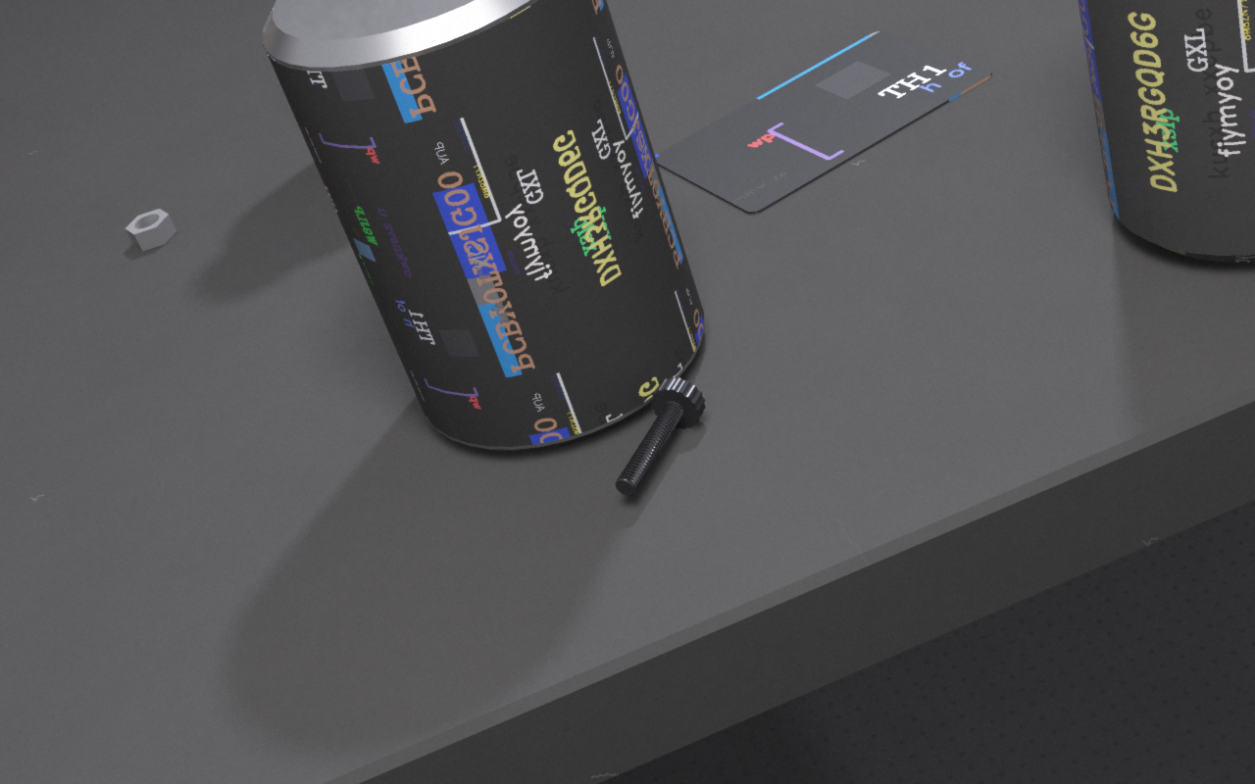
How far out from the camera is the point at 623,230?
0.406 meters

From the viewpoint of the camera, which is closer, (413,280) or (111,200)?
(413,280)

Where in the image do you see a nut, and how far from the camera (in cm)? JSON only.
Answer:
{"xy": [151, 229], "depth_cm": 57.4}

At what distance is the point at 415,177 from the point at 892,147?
164 mm

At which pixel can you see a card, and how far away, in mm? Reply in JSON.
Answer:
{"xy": [820, 120], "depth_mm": 519}

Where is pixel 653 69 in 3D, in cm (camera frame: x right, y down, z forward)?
(0.8, -10.3, 57.9)

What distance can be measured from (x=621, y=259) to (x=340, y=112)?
0.071 metres

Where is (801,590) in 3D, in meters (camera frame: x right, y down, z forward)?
(0.035, 0.040, 0.368)

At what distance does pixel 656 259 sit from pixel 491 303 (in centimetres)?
4.1

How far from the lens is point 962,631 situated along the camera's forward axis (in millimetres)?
1669

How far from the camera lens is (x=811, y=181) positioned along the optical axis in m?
0.494

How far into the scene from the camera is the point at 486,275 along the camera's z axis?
0.397 meters

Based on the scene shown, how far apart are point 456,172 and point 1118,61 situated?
145 millimetres

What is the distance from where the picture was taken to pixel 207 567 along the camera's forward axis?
430 mm

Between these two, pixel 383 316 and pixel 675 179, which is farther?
pixel 675 179

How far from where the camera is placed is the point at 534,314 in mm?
403

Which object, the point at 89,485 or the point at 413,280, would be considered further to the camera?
the point at 89,485

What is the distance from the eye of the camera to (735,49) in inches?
22.60

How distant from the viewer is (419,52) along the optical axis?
0.366 meters
